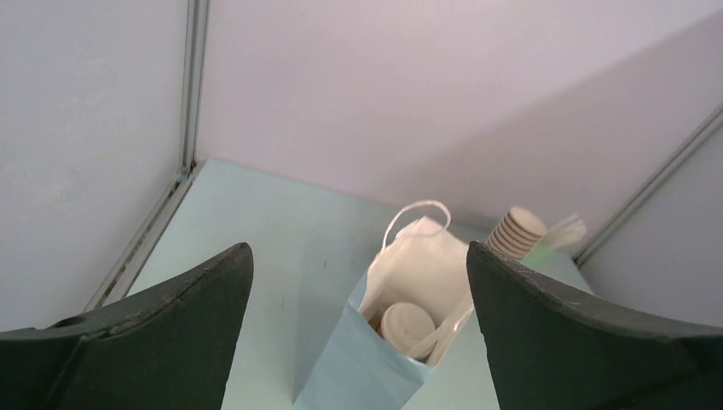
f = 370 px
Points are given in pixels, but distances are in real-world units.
point-to-point distance the spot at (x=425, y=202)–the spot at (x=172, y=324):
94 cm
depth reading for the spot at (x=172, y=324):
9 cm
sensor-to-spot at (x=425, y=202) distance:
100 cm
the spot at (x=96, y=50) z-depth:
44 cm
3D dist the spot at (x=111, y=300) to the spot at (x=96, y=50):
39 cm
lens-to-spot at (x=240, y=256) distance:
13 cm
